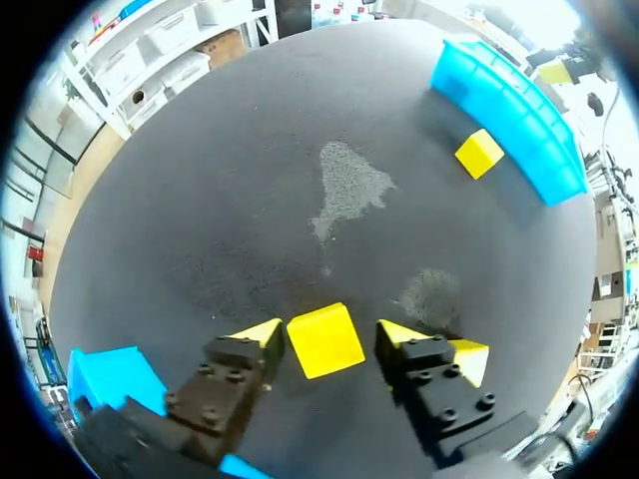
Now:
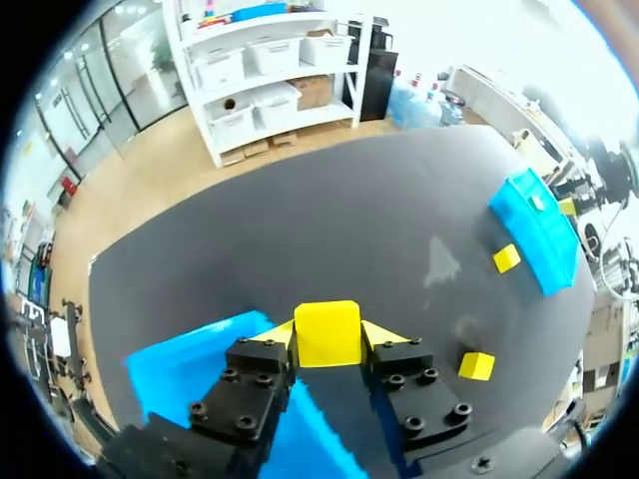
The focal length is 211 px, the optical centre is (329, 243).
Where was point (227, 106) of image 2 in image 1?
[136, 100]
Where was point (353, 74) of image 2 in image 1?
[263, 18]
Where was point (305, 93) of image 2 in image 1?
[215, 54]
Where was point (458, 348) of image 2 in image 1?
hidden
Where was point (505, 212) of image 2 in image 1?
[457, 91]
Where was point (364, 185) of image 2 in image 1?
[219, 110]
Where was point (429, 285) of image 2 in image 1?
[333, 226]
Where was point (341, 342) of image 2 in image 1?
moved
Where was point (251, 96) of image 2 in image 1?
[159, 79]
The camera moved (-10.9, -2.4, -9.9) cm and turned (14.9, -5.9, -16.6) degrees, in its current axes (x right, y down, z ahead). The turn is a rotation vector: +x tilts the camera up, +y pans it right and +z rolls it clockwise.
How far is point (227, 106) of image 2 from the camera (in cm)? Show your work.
Match in image 1: (136, 100)
Lens distortion: too large to triangulate
Depth by eye: about 91.0 cm
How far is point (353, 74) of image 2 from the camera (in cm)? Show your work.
Match in image 1: (263, 18)
Lens distortion: too large to triangulate
Depth by eye: about 119.0 cm
